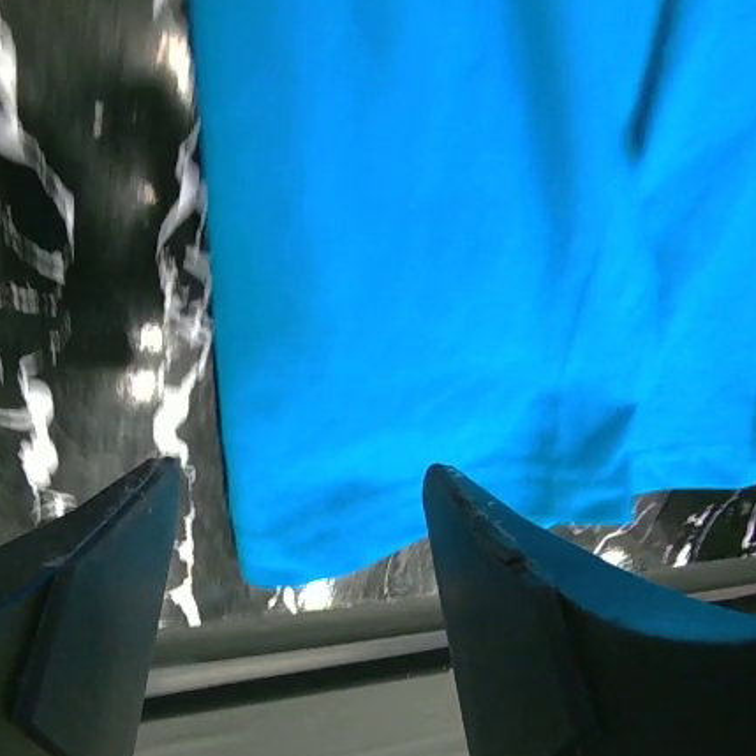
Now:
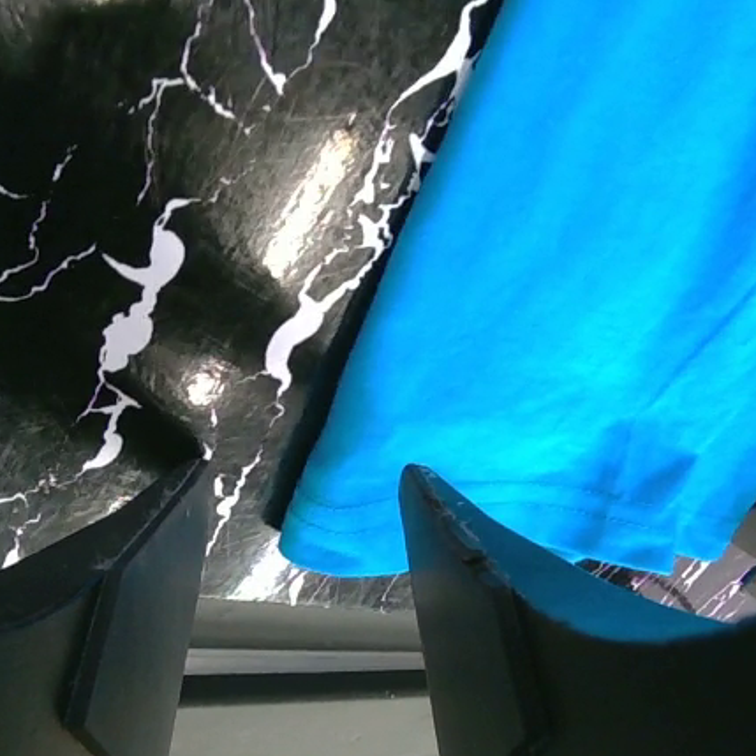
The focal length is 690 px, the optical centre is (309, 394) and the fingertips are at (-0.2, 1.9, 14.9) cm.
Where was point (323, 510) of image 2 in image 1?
[256, 541]
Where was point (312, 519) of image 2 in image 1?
[249, 547]
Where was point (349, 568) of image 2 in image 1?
[304, 579]
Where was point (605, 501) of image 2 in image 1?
[549, 467]
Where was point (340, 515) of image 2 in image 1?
[267, 539]
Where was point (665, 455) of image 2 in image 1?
[601, 410]
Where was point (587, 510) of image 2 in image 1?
[536, 479]
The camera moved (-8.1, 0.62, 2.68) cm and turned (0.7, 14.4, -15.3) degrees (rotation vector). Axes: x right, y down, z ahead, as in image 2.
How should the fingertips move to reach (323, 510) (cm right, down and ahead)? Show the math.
In image 1: (256, 541)
Lens distortion: small
With the camera's turn undone = (256, 541) rotated by (-0.7, -14.4, 15.3) degrees = (34, 514)
Disparity in x = 34 - 323 = -289 px
Pixels from centre = 34 - 309 = -275 px
Depth = (focal length * move right - pixels from centre * move ahead) / disparity = (690 * (-8.1) - (-275) * 2.68) / (-289) = (-5589 - (-737)) / (-289) = -4852 / (-289) = 16.8 cm
Right of the camera = (x - centre x) * depth / focal length = (323 - 309) * 16.8 / 690 = 0.3 cm
Down from the camera = (y - centre y) * depth / focal length = (510 - 394) * 16.8 / 690 = 2.8 cm
Offset = (right, down, depth) - fingertips = (0.3, 2.8, 16.8) - (-0.2, 1.9, 14.9) = (0.5, 0.9, 1.9) cm
If I closed now, would that point be between the fingertips? no
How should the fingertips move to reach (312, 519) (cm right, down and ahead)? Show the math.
In image 1: (249, 547)
Lens distortion: small
With the camera's turn undone = (249, 547) rotated by (-0.7, -14.4, 15.3) degrees = (25, 519)
Disparity in x = 25 - 312 = -287 px
Pixels from centre = 25 - 309 = -284 px
Depth = (focal length * move right - pixels from centre * move ahead) / disparity = (690 * (-8.1) - (-284) * 2.68) / (-287) = (-5589 - (-761.12)) / (-287) = -4827.88 / (-287) = 16.8 cm
Right of the camera = (x - centre x) * depth / focal length = (312 - 309) * 16.8 / 690 = 0.1 cm
Down from the camera = (y - centre y) * depth / focal length = (519 - 394) * 16.8 / 690 = 3.0 cm
Offset = (right, down, depth) - fingertips = (0.1, 3.0, 16.8) - (-0.2, 1.9, 14.9) = (0.3, 1.1, 1.9) cm
If I closed now, would that point be between the fingertips? no
